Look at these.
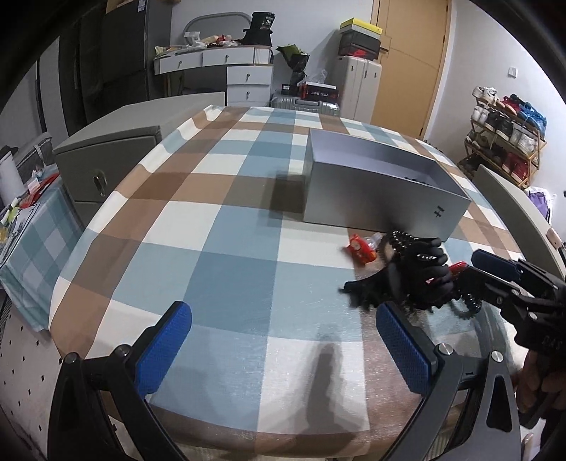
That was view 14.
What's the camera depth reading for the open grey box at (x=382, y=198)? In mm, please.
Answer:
180 millimetres.
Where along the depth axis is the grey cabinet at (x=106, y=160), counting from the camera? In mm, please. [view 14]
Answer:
316 millimetres.
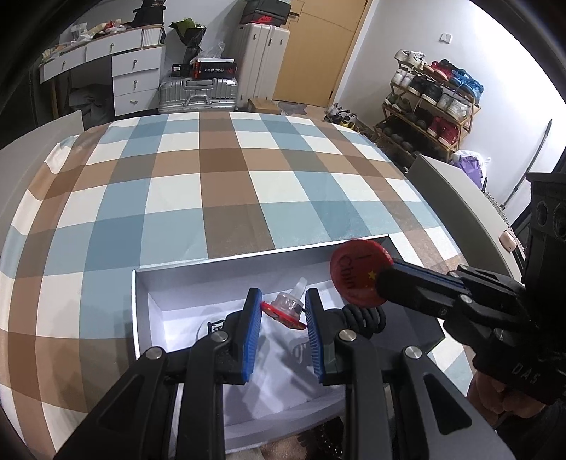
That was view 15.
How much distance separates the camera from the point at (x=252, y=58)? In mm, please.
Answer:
1037 millimetres.
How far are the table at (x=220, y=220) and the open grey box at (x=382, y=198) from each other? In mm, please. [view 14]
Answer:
152 millimetres.
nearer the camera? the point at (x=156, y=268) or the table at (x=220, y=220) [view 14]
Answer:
The point at (x=156, y=268).
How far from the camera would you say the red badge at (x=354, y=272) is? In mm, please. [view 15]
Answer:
113 millimetres.
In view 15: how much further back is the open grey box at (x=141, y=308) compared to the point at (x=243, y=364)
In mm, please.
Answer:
26 millimetres.
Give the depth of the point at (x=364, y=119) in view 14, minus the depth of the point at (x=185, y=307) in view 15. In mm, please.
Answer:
1313 millimetres.
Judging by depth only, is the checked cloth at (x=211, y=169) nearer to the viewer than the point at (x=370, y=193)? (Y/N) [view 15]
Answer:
Y.
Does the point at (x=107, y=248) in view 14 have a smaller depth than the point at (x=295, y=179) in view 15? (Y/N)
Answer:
Y.
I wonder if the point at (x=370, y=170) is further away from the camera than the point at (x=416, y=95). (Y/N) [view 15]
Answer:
N.
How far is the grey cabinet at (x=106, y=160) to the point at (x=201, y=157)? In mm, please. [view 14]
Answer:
251 millimetres.
